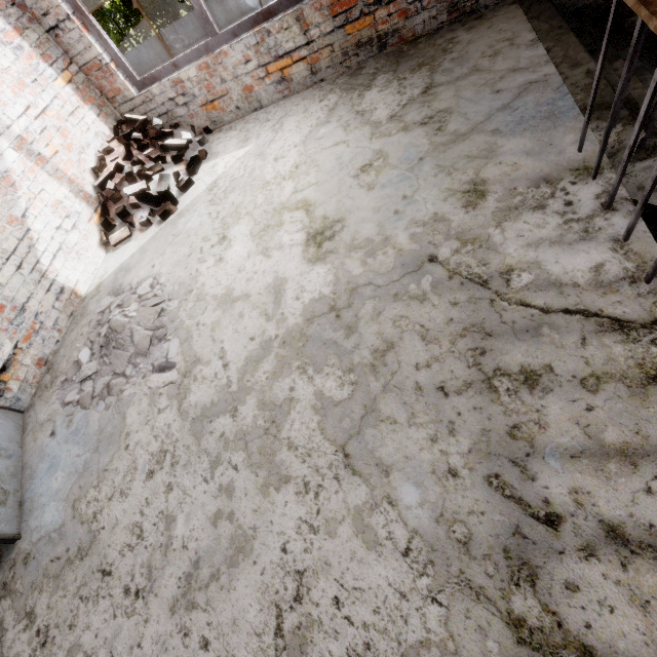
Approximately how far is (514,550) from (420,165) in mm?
2462

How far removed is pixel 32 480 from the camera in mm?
2510

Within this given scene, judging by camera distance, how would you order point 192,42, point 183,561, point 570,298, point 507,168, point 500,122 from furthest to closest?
1. point 192,42
2. point 500,122
3. point 507,168
4. point 183,561
5. point 570,298

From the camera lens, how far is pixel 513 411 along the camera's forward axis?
1.49 m

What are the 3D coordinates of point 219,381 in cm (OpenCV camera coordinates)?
(-75, 36, 227)

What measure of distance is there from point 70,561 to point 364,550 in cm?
190

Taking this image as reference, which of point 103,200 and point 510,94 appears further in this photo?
point 103,200

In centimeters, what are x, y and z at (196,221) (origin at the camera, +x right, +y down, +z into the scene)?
(-139, -113, 346)

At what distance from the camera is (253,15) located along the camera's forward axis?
3.50 metres

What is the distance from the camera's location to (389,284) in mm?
2102

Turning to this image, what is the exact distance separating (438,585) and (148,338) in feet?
8.42

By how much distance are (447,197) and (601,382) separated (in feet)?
4.80

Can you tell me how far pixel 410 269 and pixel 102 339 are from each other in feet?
8.61

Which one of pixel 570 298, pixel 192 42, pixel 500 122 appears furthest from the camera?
pixel 192 42

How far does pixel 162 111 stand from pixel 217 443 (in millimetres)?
4478

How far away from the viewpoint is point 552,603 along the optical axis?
1.16 metres

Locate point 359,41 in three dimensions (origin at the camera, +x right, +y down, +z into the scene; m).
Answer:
(0.34, -3.10, 3.54)

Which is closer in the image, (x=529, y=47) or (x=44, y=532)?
(x=44, y=532)

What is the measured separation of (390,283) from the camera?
2102 mm

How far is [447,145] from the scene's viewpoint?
253 cm

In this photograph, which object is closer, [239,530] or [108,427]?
[239,530]

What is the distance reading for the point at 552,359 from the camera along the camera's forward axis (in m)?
1.53

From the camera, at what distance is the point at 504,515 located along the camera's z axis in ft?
4.36
